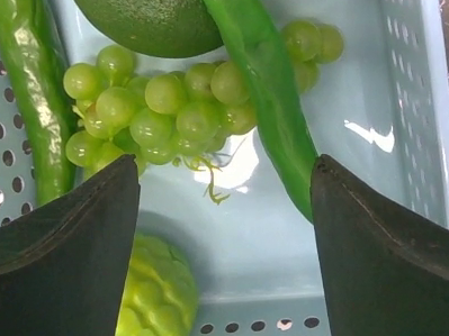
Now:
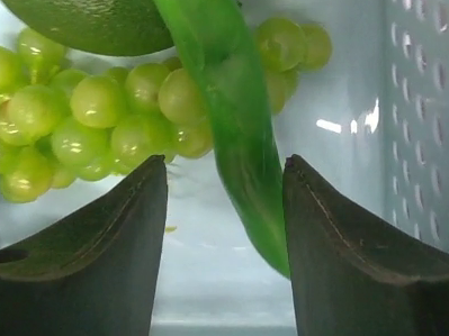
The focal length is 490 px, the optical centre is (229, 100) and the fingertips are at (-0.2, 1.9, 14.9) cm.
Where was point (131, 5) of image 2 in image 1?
[188, 13]
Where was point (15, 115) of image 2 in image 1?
[101, 110]
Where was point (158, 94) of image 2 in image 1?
[210, 84]
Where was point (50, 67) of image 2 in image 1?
[122, 78]
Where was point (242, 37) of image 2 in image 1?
[271, 31]
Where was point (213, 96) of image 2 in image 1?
[252, 74]
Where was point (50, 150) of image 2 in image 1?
[128, 138]
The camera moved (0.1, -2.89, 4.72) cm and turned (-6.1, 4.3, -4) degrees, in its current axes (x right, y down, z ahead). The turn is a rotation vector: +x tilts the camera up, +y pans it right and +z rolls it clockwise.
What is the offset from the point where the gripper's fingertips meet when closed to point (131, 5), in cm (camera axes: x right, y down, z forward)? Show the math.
In image 1: (188, 13)
Lens distortion: small
Corrected for the turn = (188, 13) rotated by (6.1, -4.3, 4) degrees = (157, -47)
Parallax in y = -47 − 5 = -52 px
Pixels from centre = -47 − 100 = -147 px
Depth = (focal length × move down − pixels from centre × move ahead) / parallax = (490 × (-2.89) − (-147) × 4.72) / (-52) = (-1416.1 − (-693.84)) / (-52) = -722.26 / (-52) = 13.9 cm
Right of the camera = (x − centre x) × depth / focal length = (131 − 229) × 13.9 / 490 = -2.8 cm
Down from the camera = (y − centre y) × depth / focal length = (5 − 100) × 13.9 / 490 = -2.7 cm
From the fingertips = (right, down, depth) − fingertips = (-2.8, -2.7, 13.9) − (-0.2, 1.9, 14.9) = (-2.6, -4.6, -1.0) cm
Between the fingers? no
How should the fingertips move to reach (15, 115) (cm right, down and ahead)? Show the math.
In image 1: (101, 110)
Lens distortion: small
Corrected for the turn = (101, 110) rotated by (6.1, -4.3, 4) degrees = (62, 47)
Parallax in y = 47 − 115 = -68 px
Pixels from centre = 47 − 100 = -53 px
Depth = (focal length × move down − pixels from centre × move ahead) / parallax = (490 × (-2.89) − (-53) × 4.72) / (-68) = (-1416.1 − (-250.16)) / (-68) = -1165.94 / (-68) = 17.1 cm
Right of the camera = (x − centre x) × depth / focal length = (15 − 229) × 17.1 / 490 = -7.5 cm
Down from the camera = (y − centre y) × depth / focal length = (115 − 100) × 17.1 / 490 = 0.5 cm
From the fingertips = (right, down, depth) − fingertips = (-7.5, 0.5, 17.1) − (-0.2, 1.9, 14.9) = (-7.3, -1.4, 2.2) cm
Between the fingers? no
